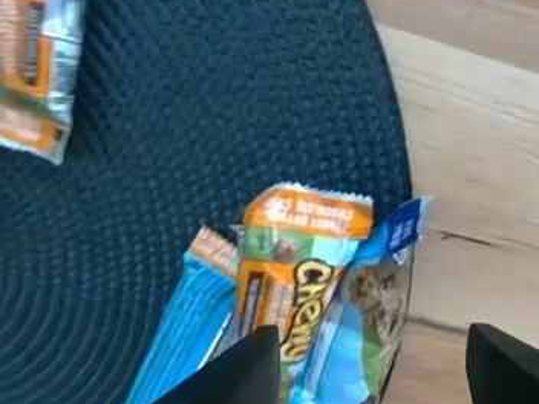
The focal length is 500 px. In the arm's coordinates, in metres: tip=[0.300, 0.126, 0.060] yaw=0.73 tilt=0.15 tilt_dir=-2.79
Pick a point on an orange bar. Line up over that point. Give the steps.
Orange bar: pixel (287, 280)
Going straight down, the gripper lands at: (382, 272)
Error right in the image ~ -0.028 m
Error up in the image ~ -0.002 m
Image right, in the arm's axes = (cos(yaw), sin(yaw)) = (cos(0.73), sin(0.73)) = (0.745, 0.667)
Image up, in the arm's axes = (-sin(yaw), cos(yaw)) = (-0.667, 0.745)
Move = error right * image right + error up * image up = -0.028 * (0.745, 0.667) + (-0.002) * (-0.667, 0.745) = (-0.020, -0.020) m
Goal = tip + move = (0.300, 0.126) + (-0.020, -0.020) = (0.280, 0.106) m
Distance to move = sqrt((-0.020)**2 + (-0.020)**2) = 0.028 m
Lined up before moving (within 0.02 m)? 0.028 >= 0.02, so no
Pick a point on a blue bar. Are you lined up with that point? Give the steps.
Blue bar: pixel (356, 357)
Going straight down, the gripper lands at: (382, 272)
Error right in the image ~ -0.007 m
Error up in the image ~ -0.027 m
Image right, in the arm's axes = (cos(yaw), sin(yaw)) = (cos(0.73), sin(0.73)) = (0.745, 0.667)
Image up, in the arm's axes = (-sin(yaw), cos(yaw)) = (-0.667, 0.745)
Move = error right * image right + error up * image up = -0.007 * (0.745, 0.667) + (-0.027) * (-0.667, 0.745) = (0.013, -0.025) m
Goal = tip + move = (0.300, 0.126) + (0.013, -0.025) = (0.313, 0.101) m
Distance to move = sqrt(0.013**2 + (-0.025)**2) = 0.028 m
Lined up (within 0.02 m)? 0.028 >= 0.02, so no
